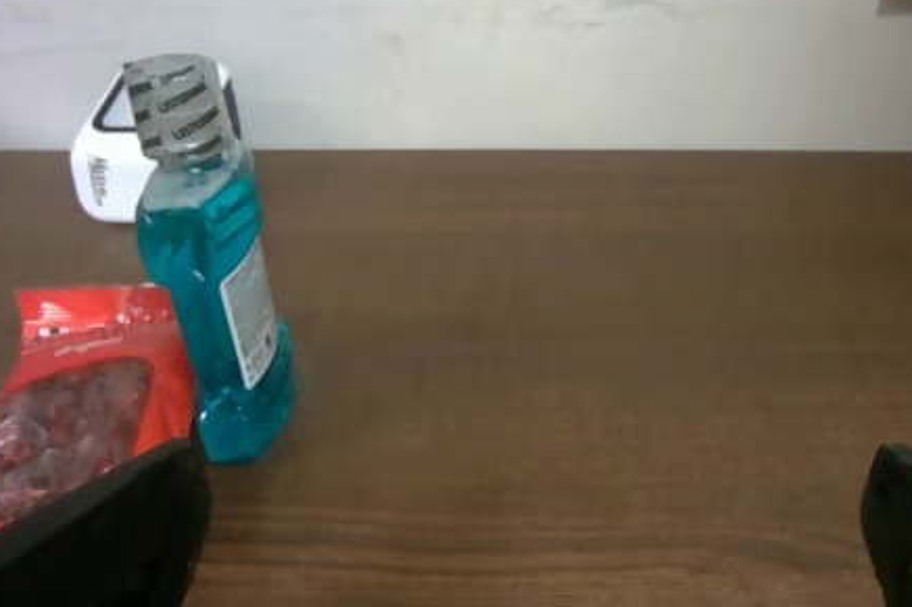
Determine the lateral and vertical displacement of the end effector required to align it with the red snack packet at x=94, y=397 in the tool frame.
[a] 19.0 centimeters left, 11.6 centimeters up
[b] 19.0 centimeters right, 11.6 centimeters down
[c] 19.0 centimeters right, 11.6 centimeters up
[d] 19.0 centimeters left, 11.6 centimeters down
d
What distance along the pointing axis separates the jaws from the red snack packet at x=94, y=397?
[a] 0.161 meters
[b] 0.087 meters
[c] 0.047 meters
a
